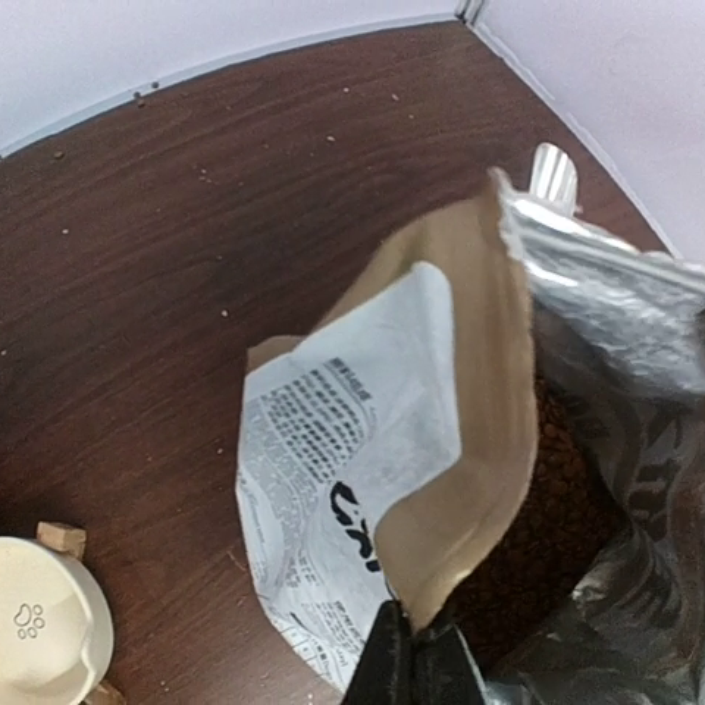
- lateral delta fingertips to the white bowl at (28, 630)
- Best guess: 26.8 centimeters left.
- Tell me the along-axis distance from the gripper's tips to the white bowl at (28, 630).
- Roughly 7.8 centimeters.
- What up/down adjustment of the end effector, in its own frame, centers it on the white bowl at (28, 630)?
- Go 18.1 centimeters down.
